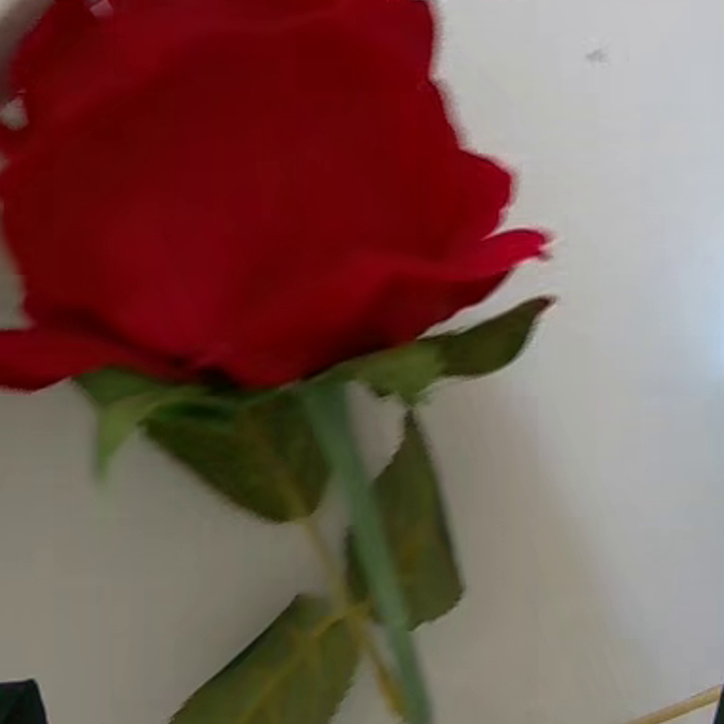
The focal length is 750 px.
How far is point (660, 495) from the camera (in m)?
0.208
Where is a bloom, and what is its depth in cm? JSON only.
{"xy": [235, 156], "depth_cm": 9.0}
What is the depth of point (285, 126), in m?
0.089
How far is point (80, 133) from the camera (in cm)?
8.4
